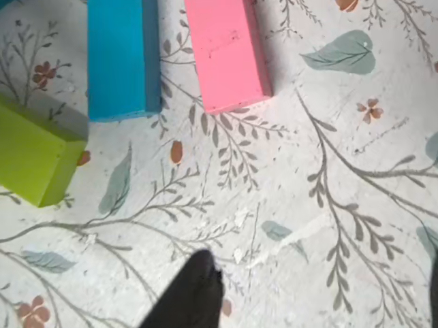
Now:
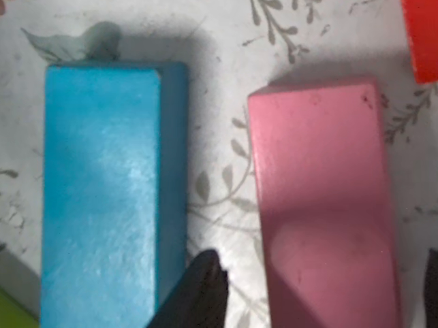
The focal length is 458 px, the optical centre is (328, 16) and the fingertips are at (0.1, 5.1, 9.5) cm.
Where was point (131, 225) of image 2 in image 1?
[132, 60]
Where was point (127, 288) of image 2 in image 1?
[132, 92]
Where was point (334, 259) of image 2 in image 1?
[225, 43]
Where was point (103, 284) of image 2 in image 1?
[120, 90]
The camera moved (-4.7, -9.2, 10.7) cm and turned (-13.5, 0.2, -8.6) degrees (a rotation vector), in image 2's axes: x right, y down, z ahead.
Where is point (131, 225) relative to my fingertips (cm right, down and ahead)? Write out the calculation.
Match in image 1: (132, 60)
Lens distortion: small
With the camera's turn undone = (132, 60) rotated by (13.5, -0.2, 8.6) degrees = (131, -79)
Parallax in y = -79 - 225 = -304 px
Pixels from centre = -79 - 16 = -95 px
Depth = (focal length × move down - pixels from centre × move ahead) / parallax = (458 × (-9.2) - (-95) × 10.7) / (-304) = (-4213.6 - (-1016.5)) / (-304) = -3197.1 / (-304) = 10.5 cm
Right of the camera ≈ -4.5 cm
Down from the camera ≈ 4.5 cm
From the fingertips = (right, down, depth) - fingertips = (-4.5, 4.5, 10.5) - (0.1, 5.1, 9.5) = (-4.6, -0.6, 1.0) cm
Is that point where the fingertips would close? maybe
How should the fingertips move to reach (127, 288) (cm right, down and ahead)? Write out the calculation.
Match in image 1: (132, 92)
Lens distortion: small
With the camera's turn undone = (132, 92) rotated by (13.5, -0.2, 8.6) degrees = (130, -46)
Parallax in y = -46 - 288 = -334 px
Pixels from centre = -46 - 16 = -62 px
Depth = (focal length × move down - pixels from centre × move ahead) / parallax = (458 × (-9.2) - (-62) × 10.7) / (-334) = (-4213.6 - (-663.4)) / (-334) = -3550.2 / (-334) = 10.6 cm
Right of the camera ≈ -4.6 cm
Down from the camera ≈ 5.9 cm
From the fingertips = (right, down, depth) - fingertips = (-4.6, 5.9, 10.6) - (0.1, 5.1, 9.5) = (-4.7, 0.8, 1.1) cm
Is that point where the fingertips would close? maybe
